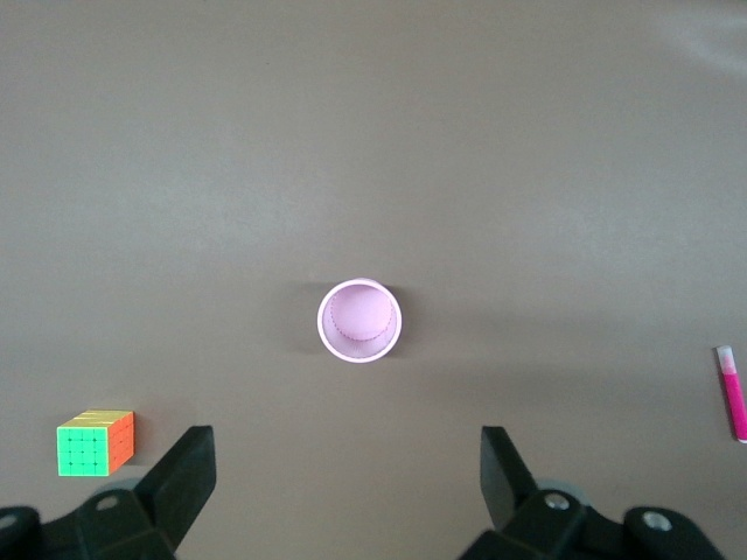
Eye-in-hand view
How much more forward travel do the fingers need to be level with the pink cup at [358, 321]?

Close to 41.4cm.

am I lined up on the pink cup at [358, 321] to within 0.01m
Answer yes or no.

No.

